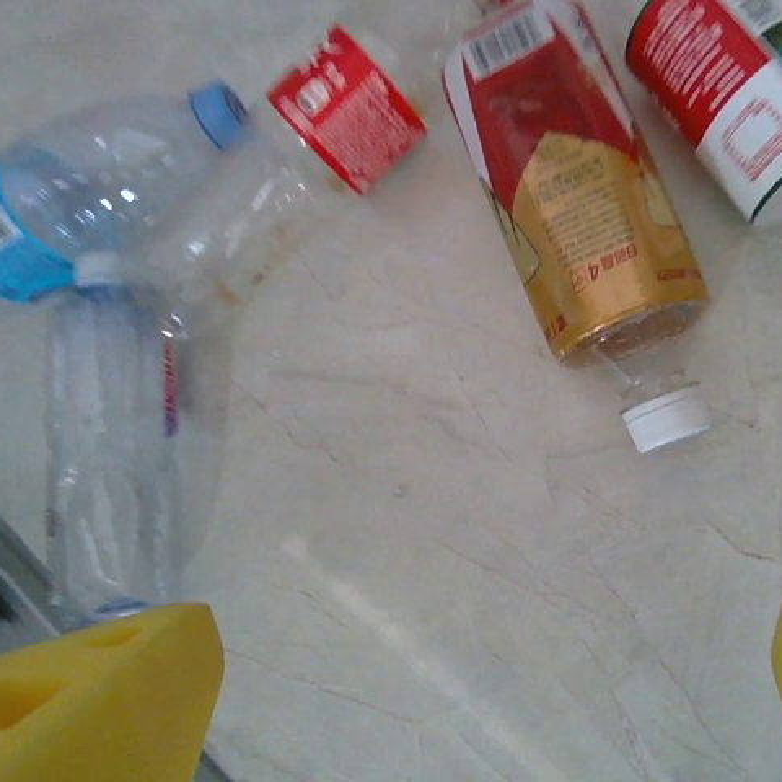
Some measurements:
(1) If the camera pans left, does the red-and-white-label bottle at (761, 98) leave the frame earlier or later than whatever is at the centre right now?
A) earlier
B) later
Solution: A) earlier
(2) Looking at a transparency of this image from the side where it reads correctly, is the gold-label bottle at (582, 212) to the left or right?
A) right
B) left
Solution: A) right
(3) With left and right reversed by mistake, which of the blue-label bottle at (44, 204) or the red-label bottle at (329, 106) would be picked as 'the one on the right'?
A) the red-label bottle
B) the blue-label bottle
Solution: B) the blue-label bottle
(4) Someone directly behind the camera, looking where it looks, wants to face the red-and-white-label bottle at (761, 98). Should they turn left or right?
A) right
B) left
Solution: A) right
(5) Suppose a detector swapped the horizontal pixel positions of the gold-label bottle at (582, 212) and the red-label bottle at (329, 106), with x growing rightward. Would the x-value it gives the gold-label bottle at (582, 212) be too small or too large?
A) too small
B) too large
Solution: A) too small
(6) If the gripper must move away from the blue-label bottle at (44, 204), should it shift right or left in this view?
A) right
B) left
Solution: A) right
